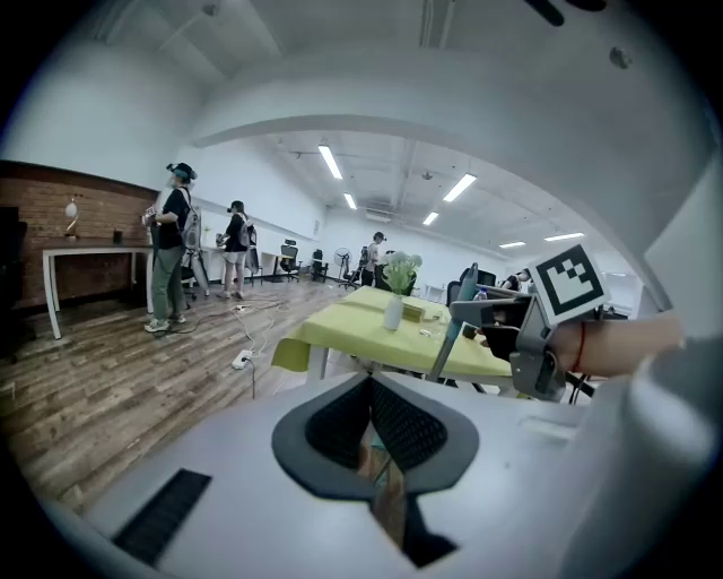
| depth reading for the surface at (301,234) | 6.0 meters. |
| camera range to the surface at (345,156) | 3.8 meters. |
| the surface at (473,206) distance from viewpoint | 4.9 meters. |
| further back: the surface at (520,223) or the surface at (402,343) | The surface at (520,223). |
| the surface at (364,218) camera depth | 6.9 meters. |
